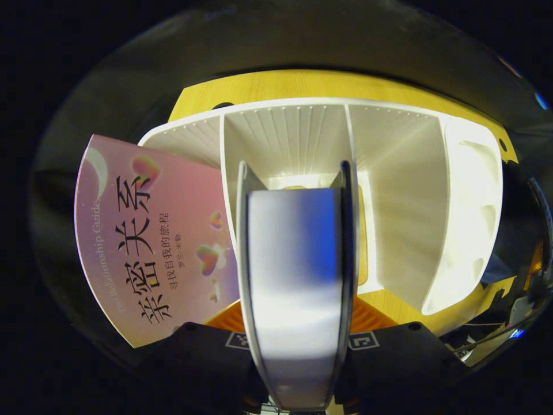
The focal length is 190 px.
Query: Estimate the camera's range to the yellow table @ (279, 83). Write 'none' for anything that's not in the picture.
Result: 32.6 centimeters
